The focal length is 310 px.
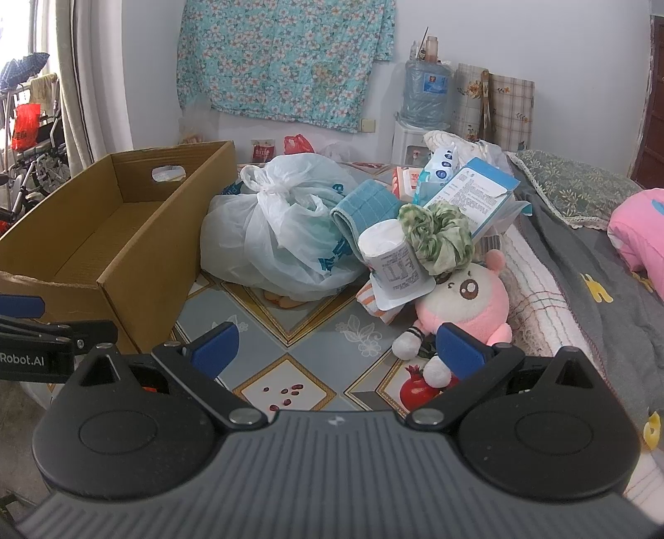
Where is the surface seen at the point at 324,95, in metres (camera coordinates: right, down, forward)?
(-0.077, -0.981, 1.660)

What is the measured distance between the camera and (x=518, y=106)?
4.653 feet

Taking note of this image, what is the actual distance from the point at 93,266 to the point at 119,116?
149.3cm

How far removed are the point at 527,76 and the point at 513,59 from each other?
0.467 feet

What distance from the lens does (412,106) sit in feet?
4.87

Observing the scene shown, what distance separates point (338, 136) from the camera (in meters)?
1.78

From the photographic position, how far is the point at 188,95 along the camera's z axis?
1630 mm

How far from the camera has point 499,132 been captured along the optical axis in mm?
1534

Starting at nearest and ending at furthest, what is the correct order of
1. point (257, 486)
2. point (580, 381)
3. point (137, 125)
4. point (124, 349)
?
point (257, 486)
point (580, 381)
point (124, 349)
point (137, 125)

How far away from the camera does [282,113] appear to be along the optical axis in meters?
1.72

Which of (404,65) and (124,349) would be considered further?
(404,65)

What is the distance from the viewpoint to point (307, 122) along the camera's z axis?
174.3cm

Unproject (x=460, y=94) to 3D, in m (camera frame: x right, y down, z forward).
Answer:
(0.707, -0.964, 1.508)

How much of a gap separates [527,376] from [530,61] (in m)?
2.18

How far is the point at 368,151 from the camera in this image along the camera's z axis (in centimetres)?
182.6

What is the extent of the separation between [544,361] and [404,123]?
5.594ft

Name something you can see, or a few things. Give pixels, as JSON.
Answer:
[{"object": "pink plush toy", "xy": [469, 303]}, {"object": "folded blue towel", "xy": [364, 207]}, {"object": "green scrunchie", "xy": [439, 236]}, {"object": "wrapped paper roll", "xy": [390, 257]}, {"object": "patterned cloth", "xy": [290, 331]}, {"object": "knotted white plastic bag", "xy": [281, 231]}]

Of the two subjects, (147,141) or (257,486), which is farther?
(147,141)
